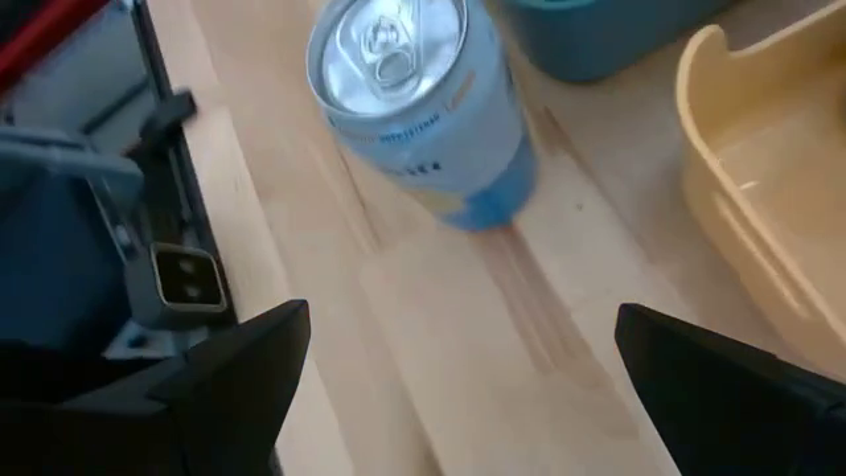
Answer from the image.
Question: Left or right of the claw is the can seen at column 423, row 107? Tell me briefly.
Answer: Easy: left.

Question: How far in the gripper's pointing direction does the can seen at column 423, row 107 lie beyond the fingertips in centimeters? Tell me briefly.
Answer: 3.6 cm ahead.

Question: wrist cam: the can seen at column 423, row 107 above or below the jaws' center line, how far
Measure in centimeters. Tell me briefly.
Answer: 4.8 cm up.

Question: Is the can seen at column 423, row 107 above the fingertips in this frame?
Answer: Yes.

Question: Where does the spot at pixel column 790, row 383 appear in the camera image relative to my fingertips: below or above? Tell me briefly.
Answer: In the camera image, the spot at pixel column 790, row 383 is below the fingertips.

